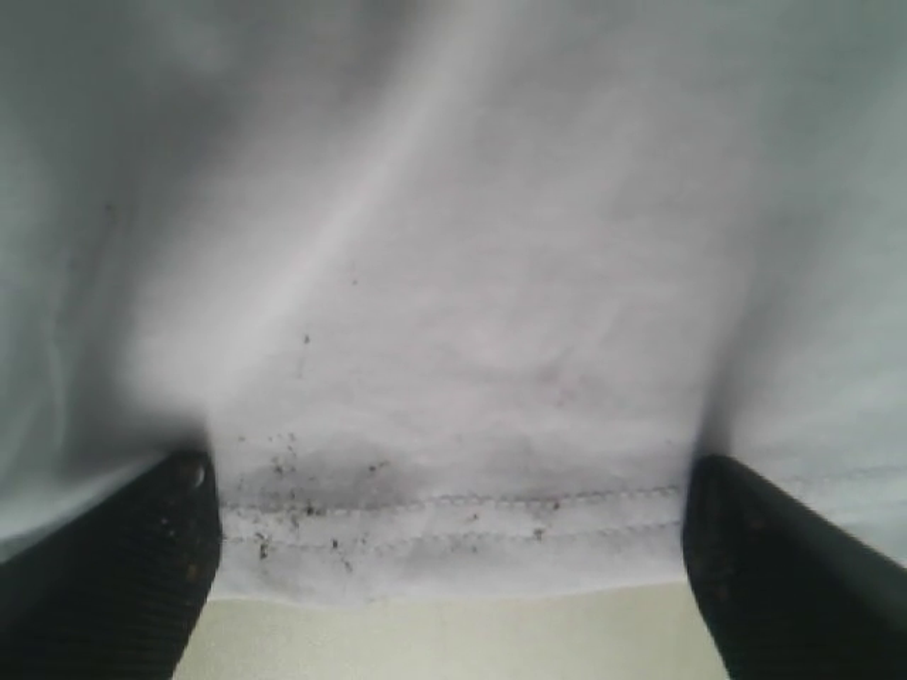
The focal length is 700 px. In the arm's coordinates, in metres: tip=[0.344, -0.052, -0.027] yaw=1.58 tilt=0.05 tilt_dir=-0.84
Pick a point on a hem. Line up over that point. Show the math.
Hem: at (468, 517)
Going straight down, the gripper lands at: (447, 497)
Gap right in the image ≈ 0.003 m
Gap up in the image ≈ 0.000 m
Image right, in the arm's axes = (cos(yaw), sin(yaw)) = (cos(1.58), sin(1.58)) = (-0.009, 1.000)
Image up, in the arm's axes = (-sin(yaw), cos(yaw)) = (-1.000, -0.009)
Move = gap right × image right + gap up × image up = 0.003 × (-0.009, 1.000) + 0.000 × (-1.000, -0.009) = (0.000, 0.003) m
New position = tip + move = (0.344, -0.052) + (0.000, 0.003) = (0.344, -0.049) m
Distance to move = √(0.000² + 0.003²) = 0.003 m
Lined up before the move (within 0.02 m)? 0.003 < 0.02, so yes
